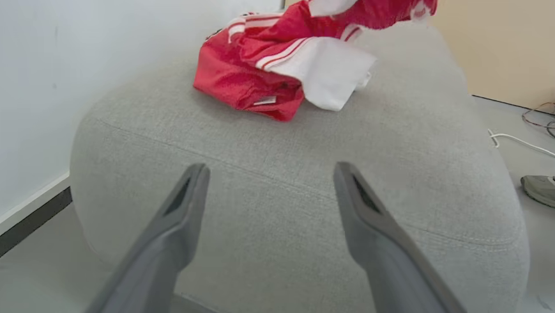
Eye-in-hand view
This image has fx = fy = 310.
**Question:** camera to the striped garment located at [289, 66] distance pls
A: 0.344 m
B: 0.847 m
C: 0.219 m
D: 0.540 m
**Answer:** A

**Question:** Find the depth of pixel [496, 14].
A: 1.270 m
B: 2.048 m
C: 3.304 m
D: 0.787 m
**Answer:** A

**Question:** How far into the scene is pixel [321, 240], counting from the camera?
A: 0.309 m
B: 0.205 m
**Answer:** A

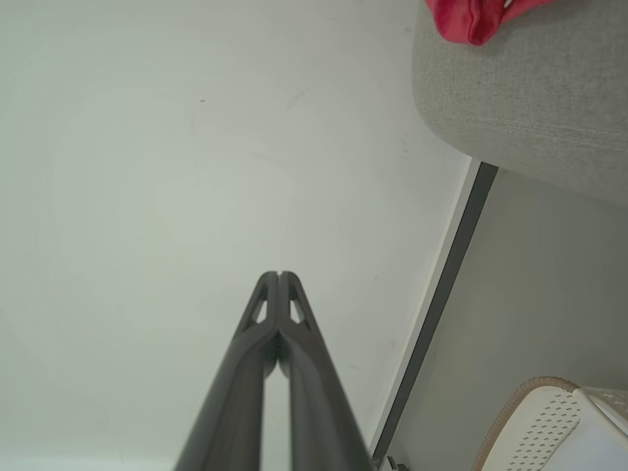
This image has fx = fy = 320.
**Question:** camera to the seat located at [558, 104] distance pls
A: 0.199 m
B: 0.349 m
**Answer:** A

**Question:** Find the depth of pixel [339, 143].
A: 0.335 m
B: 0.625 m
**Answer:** B

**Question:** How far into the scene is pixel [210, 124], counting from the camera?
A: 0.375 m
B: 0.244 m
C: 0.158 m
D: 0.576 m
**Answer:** D

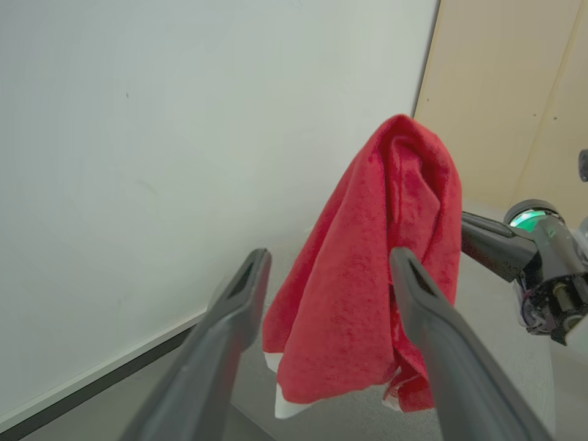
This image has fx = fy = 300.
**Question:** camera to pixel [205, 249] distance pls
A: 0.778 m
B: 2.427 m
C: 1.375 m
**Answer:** A

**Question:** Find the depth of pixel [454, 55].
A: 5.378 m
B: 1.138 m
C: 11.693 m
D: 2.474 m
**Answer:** B

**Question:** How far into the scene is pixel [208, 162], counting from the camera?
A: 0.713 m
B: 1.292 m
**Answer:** A

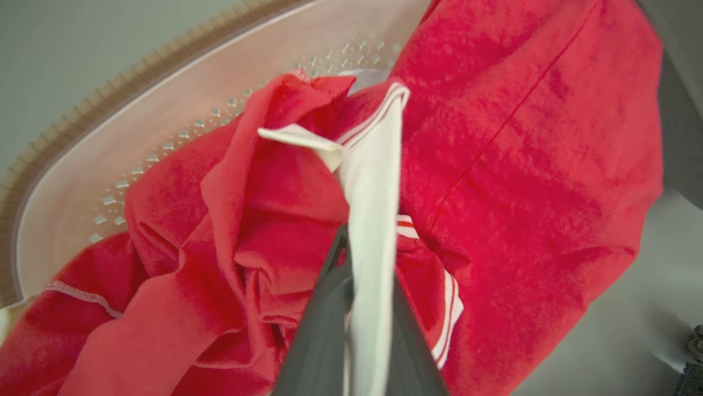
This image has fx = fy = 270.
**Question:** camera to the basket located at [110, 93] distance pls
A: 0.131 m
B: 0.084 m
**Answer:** A

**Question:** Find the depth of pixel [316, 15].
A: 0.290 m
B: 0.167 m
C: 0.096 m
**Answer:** B

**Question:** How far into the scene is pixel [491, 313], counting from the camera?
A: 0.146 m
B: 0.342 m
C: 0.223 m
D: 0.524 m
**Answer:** A

